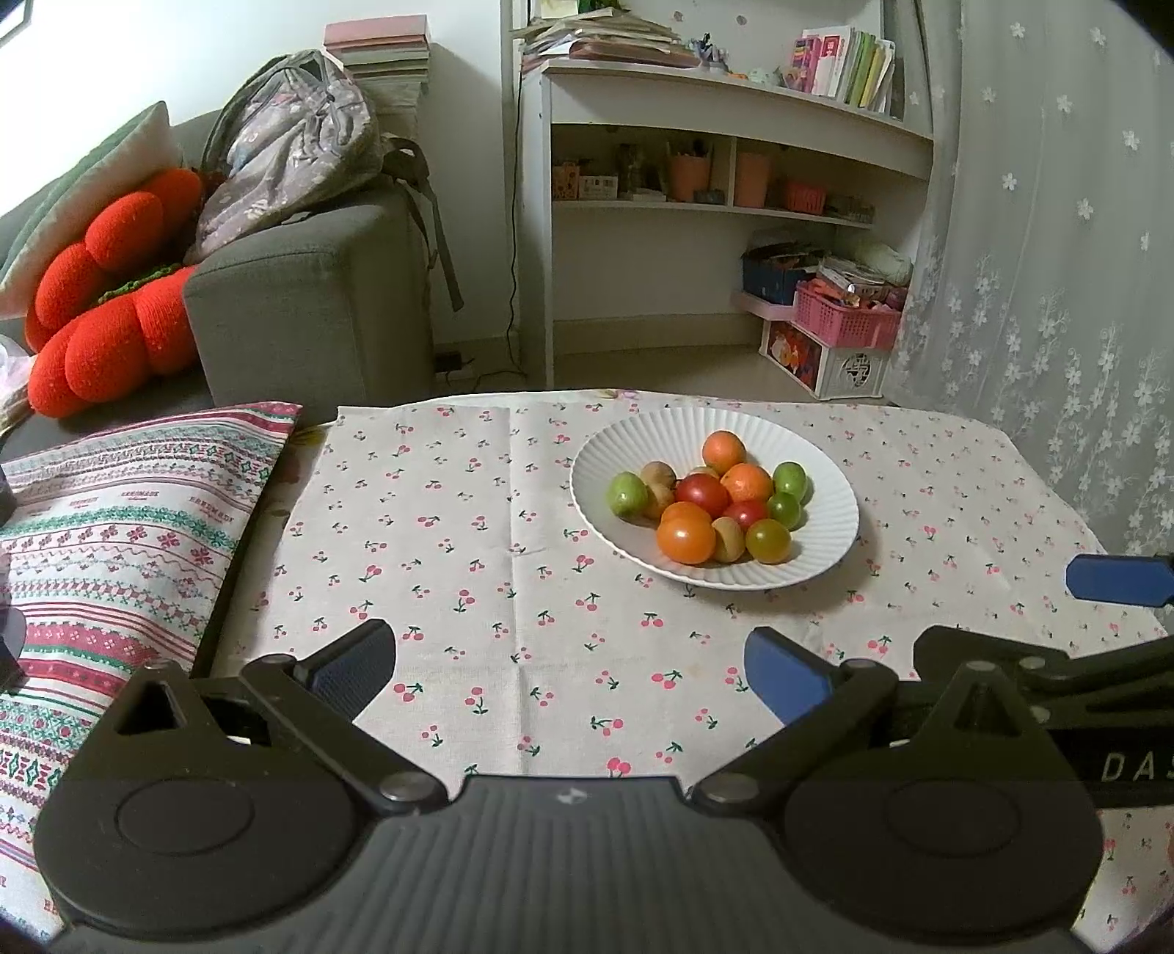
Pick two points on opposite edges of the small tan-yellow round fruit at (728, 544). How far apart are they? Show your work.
True size ≈ 2.9 cm
Opposite edges: (728, 517), (729, 563)
Size in pixels = sqrt((729 - 728)^2 + (563 - 517)^2) = 46 px
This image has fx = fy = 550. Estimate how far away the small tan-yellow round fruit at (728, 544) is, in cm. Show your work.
Depth = focal length * true size / size in pixels = 550 * 2.9 / 46 = 34.7 cm
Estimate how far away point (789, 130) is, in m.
0.825
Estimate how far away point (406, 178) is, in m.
0.747
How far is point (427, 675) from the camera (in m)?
0.305
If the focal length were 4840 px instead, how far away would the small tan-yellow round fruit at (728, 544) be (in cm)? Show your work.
Depth = focal length * true size / size in pixels = 4840 * 2.9 / 46 = 305.1 cm
